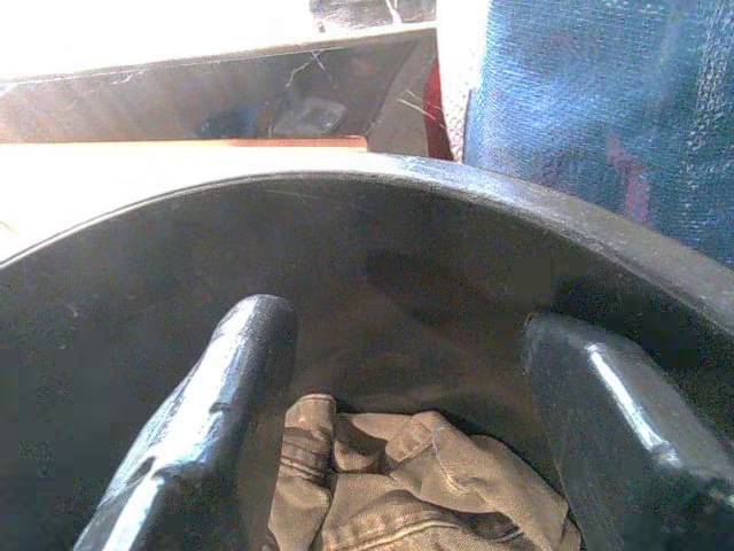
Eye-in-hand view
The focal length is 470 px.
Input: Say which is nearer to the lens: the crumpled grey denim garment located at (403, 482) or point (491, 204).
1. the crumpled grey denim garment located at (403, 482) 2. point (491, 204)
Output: 2
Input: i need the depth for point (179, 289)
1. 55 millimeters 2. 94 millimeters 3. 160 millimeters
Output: 3
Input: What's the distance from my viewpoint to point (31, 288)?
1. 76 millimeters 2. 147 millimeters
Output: 2
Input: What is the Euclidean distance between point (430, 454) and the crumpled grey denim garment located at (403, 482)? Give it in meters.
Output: 0.018 meters.
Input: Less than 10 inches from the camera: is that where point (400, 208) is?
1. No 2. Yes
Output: 2
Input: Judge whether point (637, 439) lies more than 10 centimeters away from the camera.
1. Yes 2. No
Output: 2
